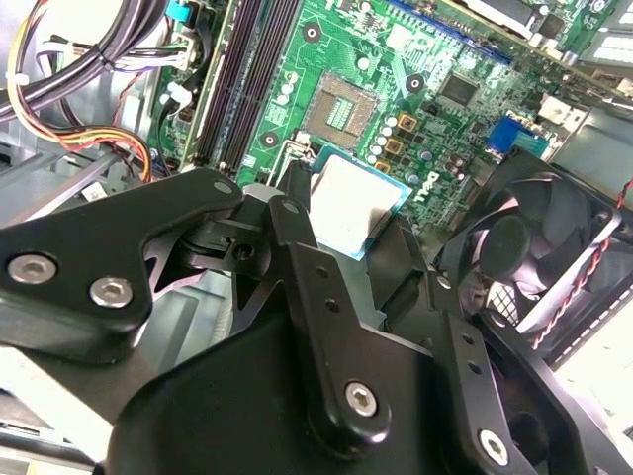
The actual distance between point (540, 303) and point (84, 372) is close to 6.7 inches.
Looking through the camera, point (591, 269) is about 6.0 inches away.
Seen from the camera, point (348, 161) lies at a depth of 5.6 inches.
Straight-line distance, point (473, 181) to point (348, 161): 7.3 inches.
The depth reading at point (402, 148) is 11.0 inches.
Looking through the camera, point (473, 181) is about 11.5 inches away.
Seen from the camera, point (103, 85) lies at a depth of 10.7 inches.
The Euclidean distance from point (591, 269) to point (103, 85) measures 12.1 inches.
